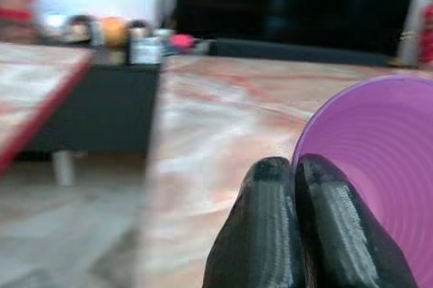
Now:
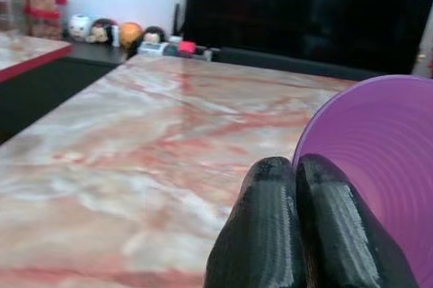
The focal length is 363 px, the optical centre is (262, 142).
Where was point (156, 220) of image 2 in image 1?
hidden
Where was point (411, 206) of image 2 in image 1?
moved
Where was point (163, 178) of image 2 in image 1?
hidden
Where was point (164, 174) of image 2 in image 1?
hidden
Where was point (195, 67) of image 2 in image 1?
[238, 67]
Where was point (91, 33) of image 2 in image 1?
[67, 32]
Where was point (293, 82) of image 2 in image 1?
[339, 75]
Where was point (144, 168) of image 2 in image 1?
hidden
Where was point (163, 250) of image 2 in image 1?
out of view
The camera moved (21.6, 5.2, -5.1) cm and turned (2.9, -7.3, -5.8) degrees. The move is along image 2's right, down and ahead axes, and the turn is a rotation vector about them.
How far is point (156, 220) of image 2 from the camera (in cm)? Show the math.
Match in image 1: hidden, so can't triangulate
Depth ≈ 30.4 cm
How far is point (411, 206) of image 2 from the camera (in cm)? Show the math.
Match in image 1: it moved, so can't triangulate
Depth ≈ 14.5 cm
